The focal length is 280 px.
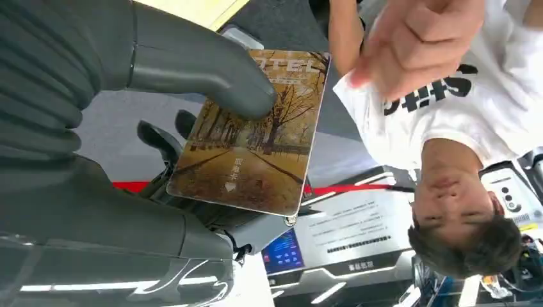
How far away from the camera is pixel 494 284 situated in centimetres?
148.9

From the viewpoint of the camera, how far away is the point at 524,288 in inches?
59.11

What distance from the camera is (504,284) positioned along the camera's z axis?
5.002 ft

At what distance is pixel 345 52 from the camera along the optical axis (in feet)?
2.327

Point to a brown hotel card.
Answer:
[255,137]

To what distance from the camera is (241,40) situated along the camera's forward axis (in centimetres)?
154.0
